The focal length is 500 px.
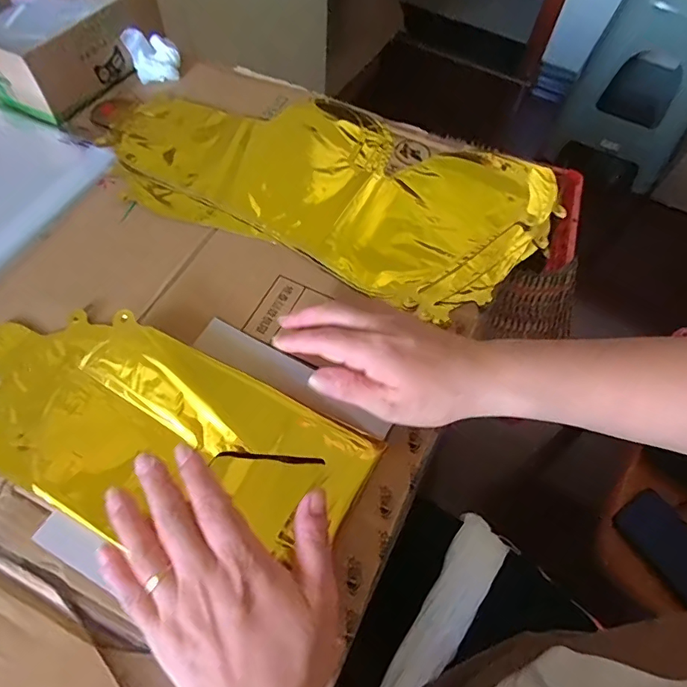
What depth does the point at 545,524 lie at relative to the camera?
68.3 cm

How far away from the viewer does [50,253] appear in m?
0.435

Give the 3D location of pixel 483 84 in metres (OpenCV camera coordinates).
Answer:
(0.509, -0.943, 1.820)

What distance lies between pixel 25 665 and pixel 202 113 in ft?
1.627

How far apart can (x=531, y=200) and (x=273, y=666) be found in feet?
1.483

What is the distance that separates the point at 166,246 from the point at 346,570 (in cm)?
30.3

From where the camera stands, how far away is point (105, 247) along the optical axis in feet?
1.438

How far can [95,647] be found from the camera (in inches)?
11.55

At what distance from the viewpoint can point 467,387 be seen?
314mm

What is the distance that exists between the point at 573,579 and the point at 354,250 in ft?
1.743

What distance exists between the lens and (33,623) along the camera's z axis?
0.973ft

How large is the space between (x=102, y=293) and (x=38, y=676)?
26.4 cm

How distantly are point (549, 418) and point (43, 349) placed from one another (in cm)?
37.0

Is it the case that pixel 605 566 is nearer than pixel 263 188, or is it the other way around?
pixel 263 188

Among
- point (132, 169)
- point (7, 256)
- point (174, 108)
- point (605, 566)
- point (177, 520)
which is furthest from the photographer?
point (605, 566)

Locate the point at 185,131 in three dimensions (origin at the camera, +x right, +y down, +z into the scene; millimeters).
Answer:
(-163, -219, 517)

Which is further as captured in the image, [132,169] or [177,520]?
[132,169]

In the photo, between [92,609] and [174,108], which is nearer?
[92,609]

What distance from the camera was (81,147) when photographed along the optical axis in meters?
0.499

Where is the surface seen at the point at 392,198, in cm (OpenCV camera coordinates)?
(4.8, -14.1, 48.7)

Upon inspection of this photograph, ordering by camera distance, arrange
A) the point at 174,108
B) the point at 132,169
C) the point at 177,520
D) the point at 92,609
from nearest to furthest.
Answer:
the point at 177,520 → the point at 92,609 → the point at 132,169 → the point at 174,108

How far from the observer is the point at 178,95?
55.5 cm

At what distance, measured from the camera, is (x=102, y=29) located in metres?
0.522
